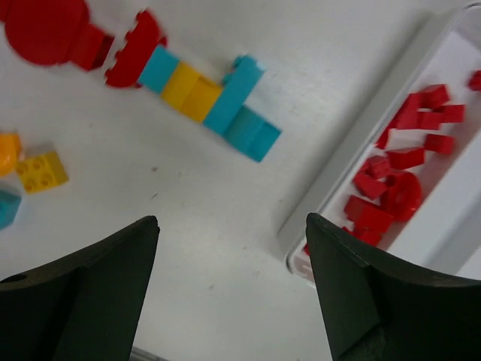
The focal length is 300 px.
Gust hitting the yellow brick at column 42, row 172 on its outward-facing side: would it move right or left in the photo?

Right.

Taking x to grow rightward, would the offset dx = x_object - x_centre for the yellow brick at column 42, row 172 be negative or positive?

Negative.

